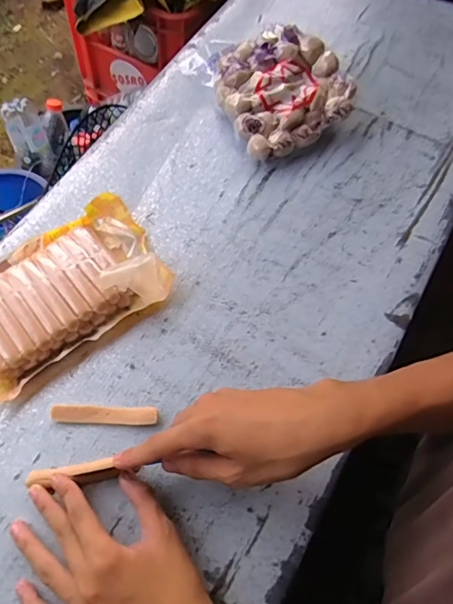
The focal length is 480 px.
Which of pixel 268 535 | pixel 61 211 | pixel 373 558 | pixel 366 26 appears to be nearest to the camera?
pixel 268 535

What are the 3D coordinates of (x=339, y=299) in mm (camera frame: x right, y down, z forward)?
(113, -4, 499)

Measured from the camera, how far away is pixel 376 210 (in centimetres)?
54.9

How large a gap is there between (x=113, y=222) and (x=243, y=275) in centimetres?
15.1

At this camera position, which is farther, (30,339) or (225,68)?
(225,68)

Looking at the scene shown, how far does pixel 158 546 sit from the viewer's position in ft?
1.215

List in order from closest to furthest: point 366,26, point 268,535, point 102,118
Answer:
1. point 268,535
2. point 366,26
3. point 102,118

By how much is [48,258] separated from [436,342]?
3.124 ft

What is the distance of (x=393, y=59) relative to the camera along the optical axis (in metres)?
0.658

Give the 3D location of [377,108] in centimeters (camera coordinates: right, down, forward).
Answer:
(19.1, -24.8, 61.5)

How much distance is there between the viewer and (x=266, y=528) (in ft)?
1.349

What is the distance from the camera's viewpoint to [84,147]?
0.811 metres

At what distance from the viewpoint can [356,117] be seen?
23.83 inches

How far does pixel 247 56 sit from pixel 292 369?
379mm

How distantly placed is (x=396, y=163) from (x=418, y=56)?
0.674 ft

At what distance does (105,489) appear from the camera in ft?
1.361

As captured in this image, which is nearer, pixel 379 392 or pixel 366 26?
pixel 379 392

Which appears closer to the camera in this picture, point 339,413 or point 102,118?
point 339,413

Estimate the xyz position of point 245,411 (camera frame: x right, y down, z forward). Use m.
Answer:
(0.013, 0.079, 0.359)

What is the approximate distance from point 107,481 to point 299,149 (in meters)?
0.417

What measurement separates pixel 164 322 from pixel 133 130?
0.258 metres

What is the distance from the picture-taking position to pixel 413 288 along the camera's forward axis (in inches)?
19.98

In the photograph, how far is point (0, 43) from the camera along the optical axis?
1956 millimetres
